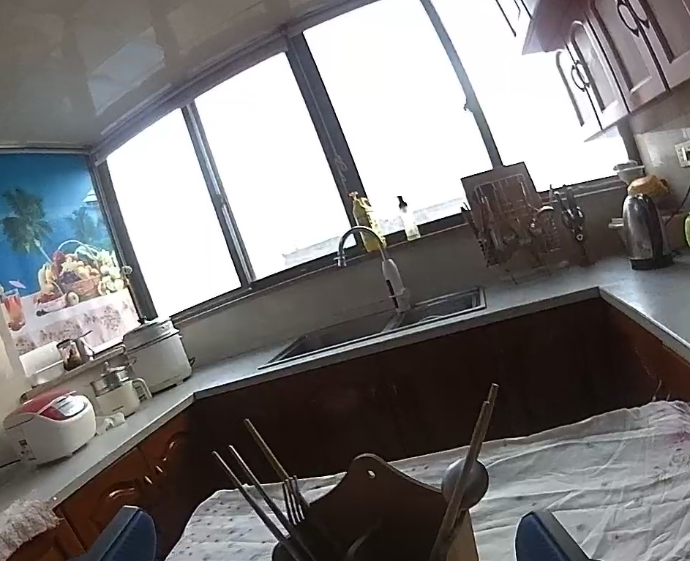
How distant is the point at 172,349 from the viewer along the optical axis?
1758 mm

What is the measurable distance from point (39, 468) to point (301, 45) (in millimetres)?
1971

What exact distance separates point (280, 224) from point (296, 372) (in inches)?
34.71

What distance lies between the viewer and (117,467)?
1.057m

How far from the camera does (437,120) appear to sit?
1.775 meters

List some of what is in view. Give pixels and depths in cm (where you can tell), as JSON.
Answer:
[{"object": "spoon", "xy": [476, 480], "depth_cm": 25.1}, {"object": "fork", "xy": [298, 505]}]

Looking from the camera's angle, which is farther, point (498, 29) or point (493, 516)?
point (498, 29)

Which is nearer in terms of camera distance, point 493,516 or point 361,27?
point 493,516

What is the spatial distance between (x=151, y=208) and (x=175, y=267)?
1.149 feet

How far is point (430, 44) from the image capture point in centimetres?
173.4

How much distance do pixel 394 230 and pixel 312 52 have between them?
911mm

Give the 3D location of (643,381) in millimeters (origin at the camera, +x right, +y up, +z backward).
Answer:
(650, -181, -803)

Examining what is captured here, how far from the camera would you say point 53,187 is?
1.875m

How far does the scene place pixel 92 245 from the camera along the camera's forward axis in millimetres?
2047

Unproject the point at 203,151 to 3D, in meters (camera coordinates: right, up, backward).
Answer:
(-0.670, 0.653, -2.053)

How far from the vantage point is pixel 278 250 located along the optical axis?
204.0 centimetres

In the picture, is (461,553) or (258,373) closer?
(461,553)

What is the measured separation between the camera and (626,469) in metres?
0.399
